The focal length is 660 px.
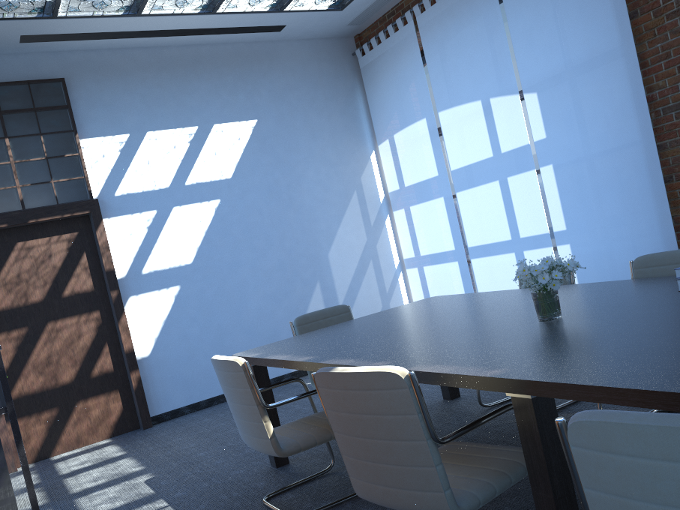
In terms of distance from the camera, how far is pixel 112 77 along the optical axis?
7130 millimetres

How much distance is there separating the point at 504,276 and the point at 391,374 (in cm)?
505

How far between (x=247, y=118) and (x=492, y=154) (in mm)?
2888

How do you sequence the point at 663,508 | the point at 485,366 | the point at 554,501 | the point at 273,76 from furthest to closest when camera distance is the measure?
the point at 273,76
the point at 485,366
the point at 554,501
the point at 663,508

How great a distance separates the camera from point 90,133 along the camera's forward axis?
6.96 m

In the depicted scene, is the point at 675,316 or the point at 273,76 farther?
the point at 273,76

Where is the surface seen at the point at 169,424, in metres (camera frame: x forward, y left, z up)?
(6.77, 1.75, -1.75)

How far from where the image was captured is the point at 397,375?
220 centimetres

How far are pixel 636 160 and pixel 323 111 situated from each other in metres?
4.02

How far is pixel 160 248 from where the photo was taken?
23.5 ft

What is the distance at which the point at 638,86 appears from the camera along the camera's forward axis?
209 inches

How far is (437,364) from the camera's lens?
2.64 metres

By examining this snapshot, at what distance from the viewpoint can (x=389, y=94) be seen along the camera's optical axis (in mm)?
8116

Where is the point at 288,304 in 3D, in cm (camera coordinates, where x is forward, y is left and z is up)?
(782, 61, -58)

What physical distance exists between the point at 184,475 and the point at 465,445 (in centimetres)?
269

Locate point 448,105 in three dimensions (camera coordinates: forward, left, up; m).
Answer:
(7.25, -1.17, 1.62)

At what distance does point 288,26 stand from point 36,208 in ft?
11.3

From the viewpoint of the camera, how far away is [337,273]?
26.8 feet

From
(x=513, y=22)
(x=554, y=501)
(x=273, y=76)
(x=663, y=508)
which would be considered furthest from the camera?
(x=273, y=76)

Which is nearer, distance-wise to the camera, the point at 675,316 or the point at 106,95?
the point at 675,316

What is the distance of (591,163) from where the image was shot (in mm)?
5815

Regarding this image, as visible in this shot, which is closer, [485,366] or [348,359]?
[485,366]

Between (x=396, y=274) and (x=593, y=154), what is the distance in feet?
11.0
